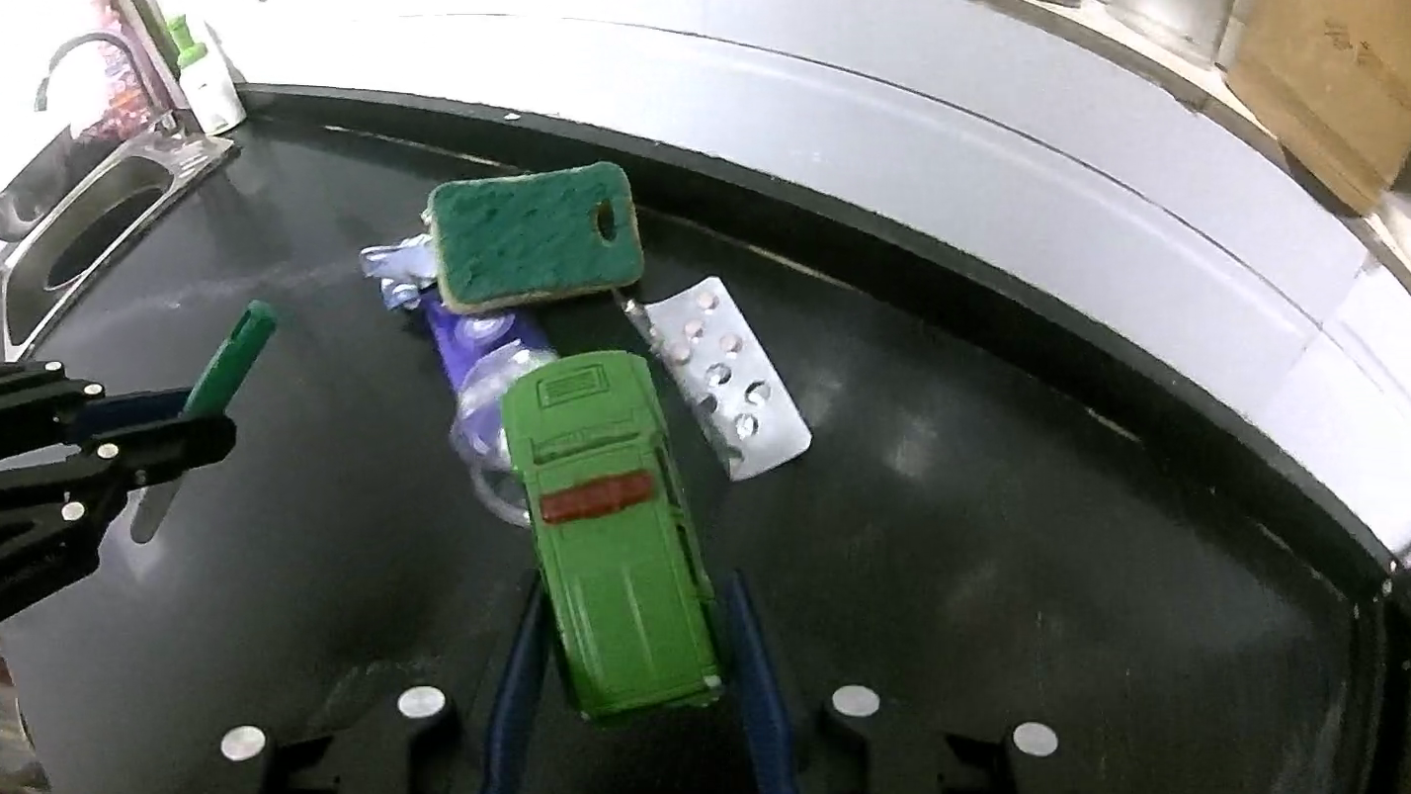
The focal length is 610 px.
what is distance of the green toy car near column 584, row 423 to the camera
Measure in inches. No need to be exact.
5

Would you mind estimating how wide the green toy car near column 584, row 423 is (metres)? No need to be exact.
0.03

